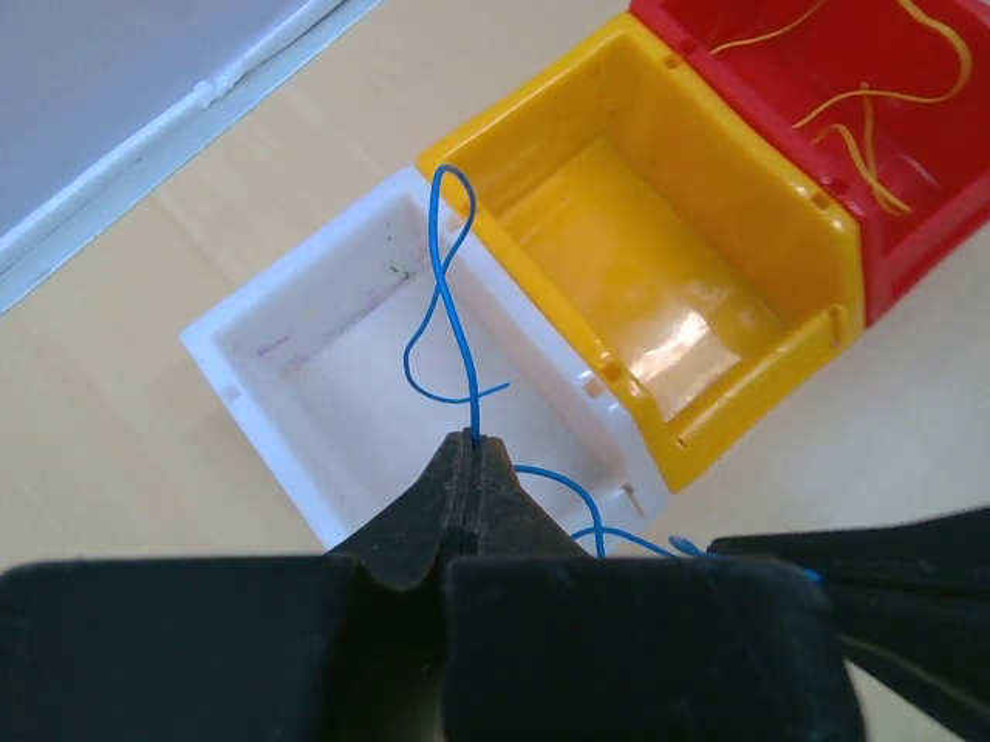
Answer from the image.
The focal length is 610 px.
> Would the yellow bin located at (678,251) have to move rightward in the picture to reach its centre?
no
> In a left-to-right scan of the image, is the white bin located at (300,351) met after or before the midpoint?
before
